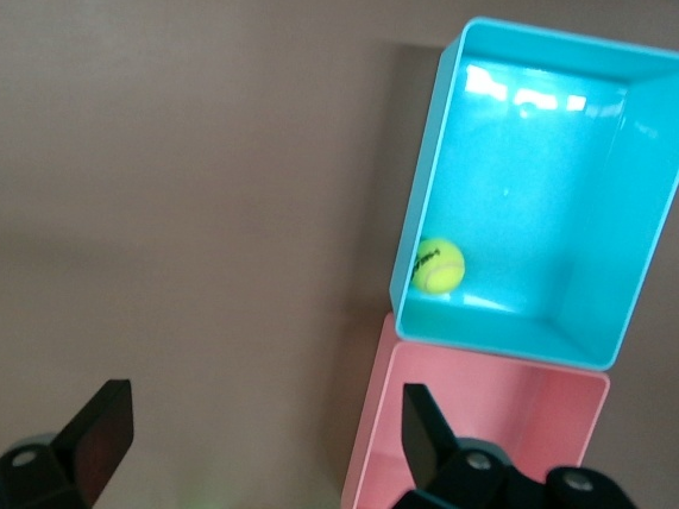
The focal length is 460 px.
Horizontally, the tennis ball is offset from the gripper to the right.
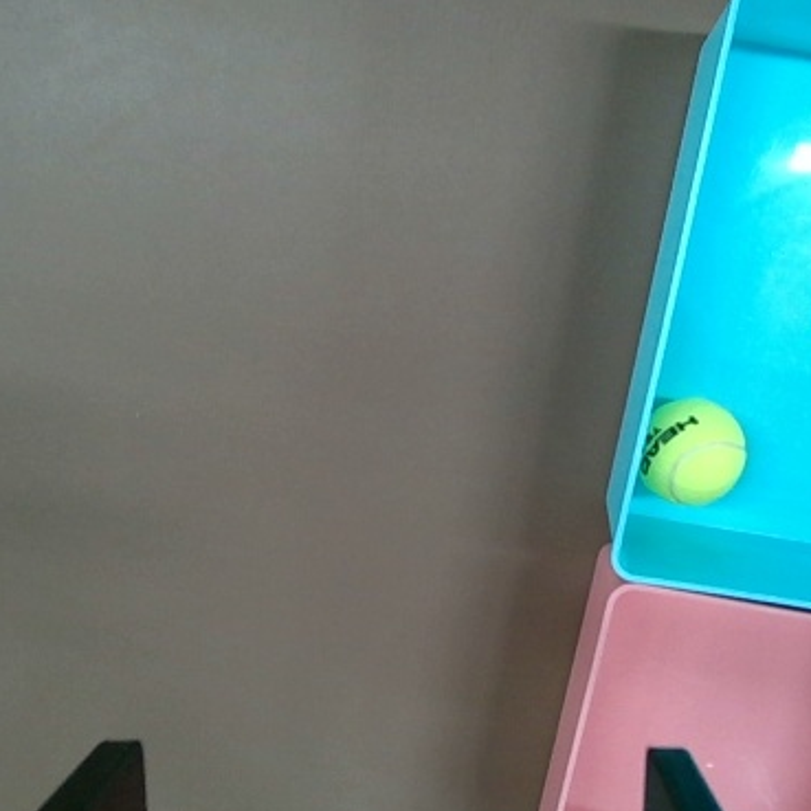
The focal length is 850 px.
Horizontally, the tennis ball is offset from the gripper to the right.
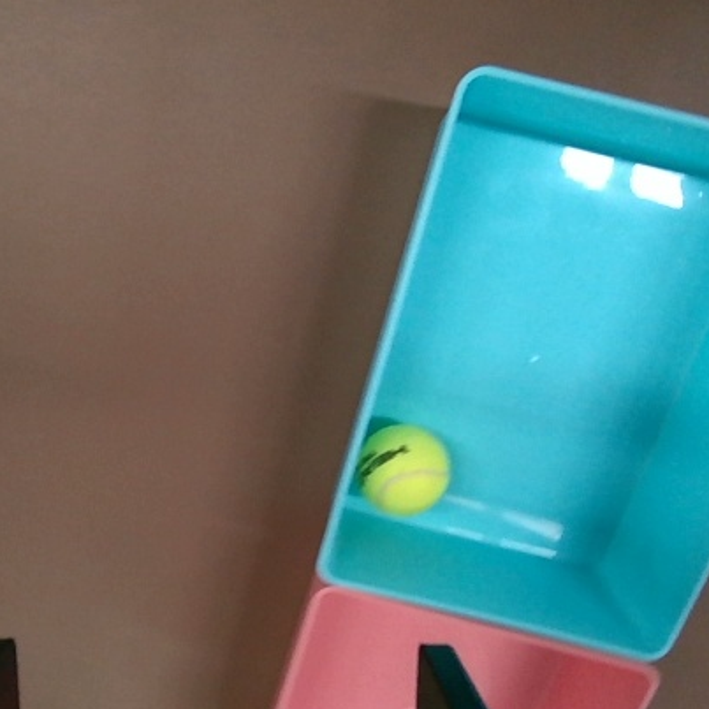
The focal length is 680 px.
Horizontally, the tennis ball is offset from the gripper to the right.
